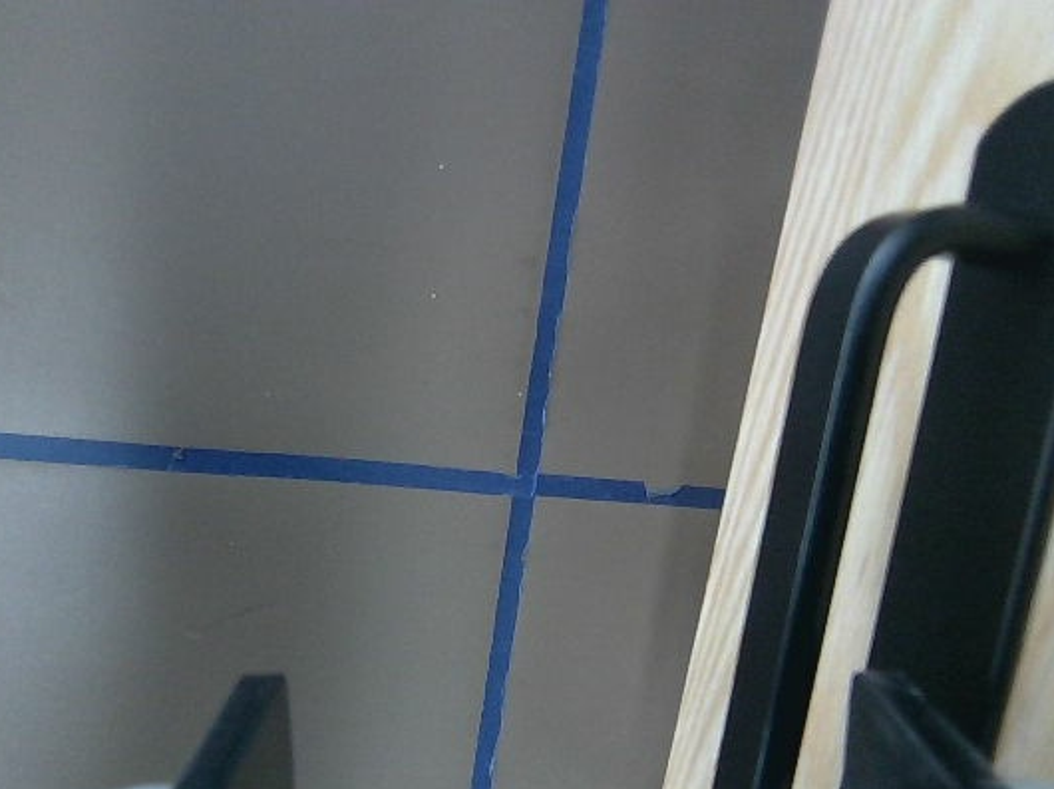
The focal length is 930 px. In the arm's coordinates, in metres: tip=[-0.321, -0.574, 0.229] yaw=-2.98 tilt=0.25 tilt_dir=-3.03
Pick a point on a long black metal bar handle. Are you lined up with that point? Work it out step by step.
Long black metal bar handle: pixel (874, 263)
Spot straight below the gripper: (404, 455)
Error right in the picture ~ 0.037 m
Error up in the picture ~ 0.072 m
Picture right, in the arm's axes = (cos(yaw), sin(yaw)) = (cos(-2.98), sin(-2.98)) = (-0.987, -0.161)
Picture up, in the arm's axes = (-sin(yaw), cos(yaw)) = (0.161, -0.987)
Move = error right * picture right + error up * picture up = 0.037 * (-0.987, -0.161) + 0.072 * (0.161, -0.987) = (-0.025, -0.077) m
New position = tip + move = (-0.321, -0.574) + (-0.025, -0.077) = (-0.346, -0.651) m
Length of the move = sqrt((-0.025)**2 + (-0.077)**2) = 0.081 m
Lined up (within 0.02 m)? 0.081 >= 0.02, so no
